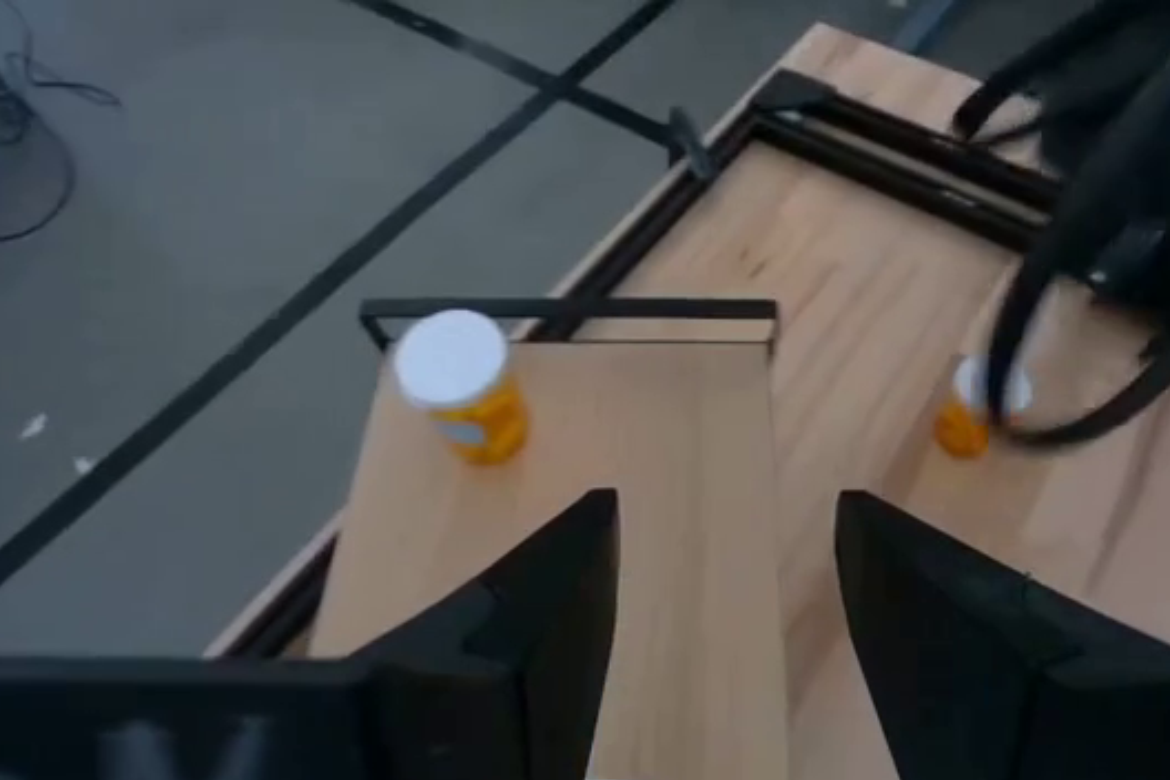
**How far should the jaws open to grab the white cap at (450, 355), in m? Digits only.**
0.044

